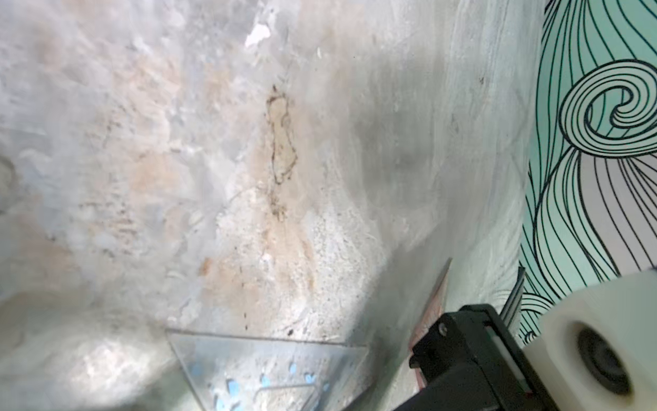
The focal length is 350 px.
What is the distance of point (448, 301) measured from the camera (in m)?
0.31

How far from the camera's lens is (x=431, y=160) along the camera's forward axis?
0.791 ft

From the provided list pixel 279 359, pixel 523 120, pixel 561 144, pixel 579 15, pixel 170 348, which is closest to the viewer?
pixel 170 348

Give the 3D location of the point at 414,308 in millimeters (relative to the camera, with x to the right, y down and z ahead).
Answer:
(54, 64, 243)

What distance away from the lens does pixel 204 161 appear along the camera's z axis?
3.70 inches

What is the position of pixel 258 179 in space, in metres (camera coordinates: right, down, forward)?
(-0.023, -0.007, 0.112)

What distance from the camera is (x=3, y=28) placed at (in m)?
0.06

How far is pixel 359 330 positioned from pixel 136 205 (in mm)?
132

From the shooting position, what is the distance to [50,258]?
6.2cm

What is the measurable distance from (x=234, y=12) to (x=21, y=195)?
72mm

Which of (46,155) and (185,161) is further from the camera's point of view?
(185,161)

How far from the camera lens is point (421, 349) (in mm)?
208

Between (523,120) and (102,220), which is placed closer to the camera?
(102,220)

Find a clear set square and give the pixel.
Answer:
[266, 391]

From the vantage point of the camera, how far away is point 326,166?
0.14 meters

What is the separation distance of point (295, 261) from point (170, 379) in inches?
2.31

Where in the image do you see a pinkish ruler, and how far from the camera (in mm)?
(433,302), 273 mm

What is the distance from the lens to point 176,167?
0.09 meters

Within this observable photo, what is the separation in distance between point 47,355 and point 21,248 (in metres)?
0.02
